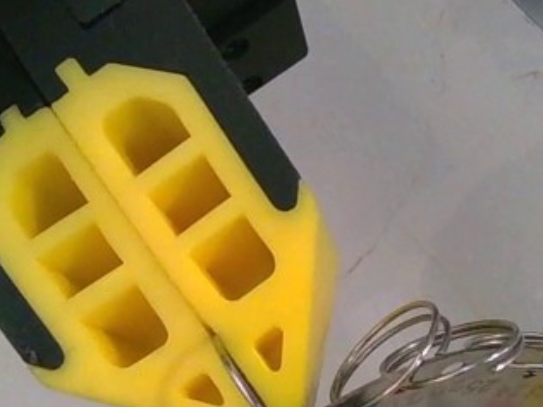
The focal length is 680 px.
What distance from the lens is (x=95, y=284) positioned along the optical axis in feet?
0.335

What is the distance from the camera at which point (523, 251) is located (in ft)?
0.822

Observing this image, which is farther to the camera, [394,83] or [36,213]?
[394,83]

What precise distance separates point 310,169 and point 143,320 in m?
0.227

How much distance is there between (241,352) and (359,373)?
0.177m

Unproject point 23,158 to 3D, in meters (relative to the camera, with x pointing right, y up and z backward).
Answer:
(-0.037, 0.007, -0.103)

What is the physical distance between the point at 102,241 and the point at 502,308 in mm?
184

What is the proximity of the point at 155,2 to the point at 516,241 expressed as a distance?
0.190 meters

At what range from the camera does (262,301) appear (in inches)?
4.01

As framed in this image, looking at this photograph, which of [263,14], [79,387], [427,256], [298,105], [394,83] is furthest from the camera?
[298,105]

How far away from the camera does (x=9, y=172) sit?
10.3cm

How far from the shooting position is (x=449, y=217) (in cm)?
27.4

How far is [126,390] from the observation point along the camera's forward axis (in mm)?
101

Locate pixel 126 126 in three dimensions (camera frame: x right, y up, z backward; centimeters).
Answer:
(-2.2, 1.2, -10.7)

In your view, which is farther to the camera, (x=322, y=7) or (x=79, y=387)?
(x=322, y=7)

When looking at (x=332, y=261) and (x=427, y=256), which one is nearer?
(x=332, y=261)

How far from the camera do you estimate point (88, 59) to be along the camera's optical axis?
0.106 metres

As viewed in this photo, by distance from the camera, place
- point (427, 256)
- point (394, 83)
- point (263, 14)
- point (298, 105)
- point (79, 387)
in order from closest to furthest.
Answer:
1. point (79, 387)
2. point (263, 14)
3. point (427, 256)
4. point (394, 83)
5. point (298, 105)

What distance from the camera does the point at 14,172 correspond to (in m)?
0.103

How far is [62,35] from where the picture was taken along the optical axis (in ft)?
0.348

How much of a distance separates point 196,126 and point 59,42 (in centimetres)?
2.5

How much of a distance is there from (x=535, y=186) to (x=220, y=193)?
186 millimetres

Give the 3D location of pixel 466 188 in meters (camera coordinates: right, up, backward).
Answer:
(0.080, 0.006, -0.275)
